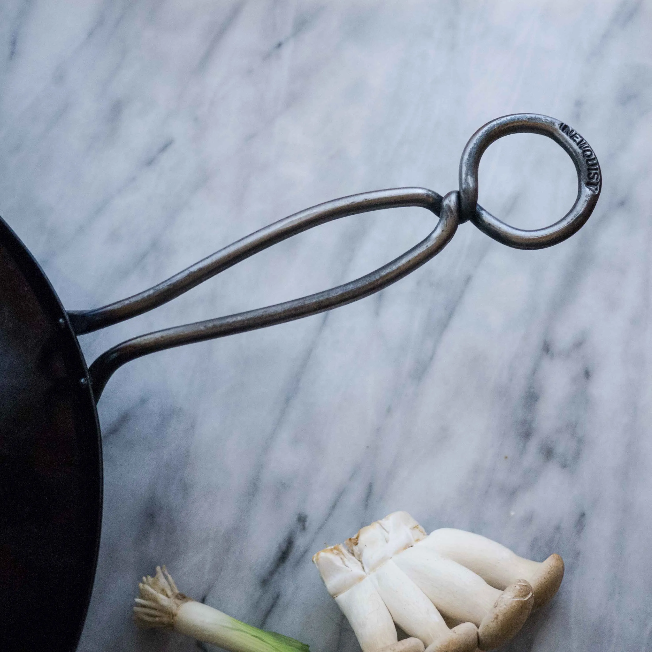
1. Depth reading at the mushroom stem near (498, 563) in meters?
0.442 m from the camera.
2. Checking: how far is point (324, 443) from my camera right now in meters?
0.474 m or so.
3. Checking: how far is the metal loop ring near (570, 149) from my camera right now in meters?
I'd estimate 0.375 m.
4. how about the twisted metal wire handle near (369, 281), is it farther than 0.2 m from the camera
(Y/N)
Y.
5. I'd like the distance from the camera to the mushroom cap near (547, 580). I need it in meters.
The depth is 0.437 m.
6. how far is it the mushroom cap near (547, 580) to the mushroom stem near (498, 563)
I need it in meters.
They're about 0.024 m apart.
7. Depth to point (157, 112), please. I need it in meters.
Close to 0.495 m.
8. How far into the scene is point (315, 55), counting from the camera in meters?
Its depth is about 0.506 m.
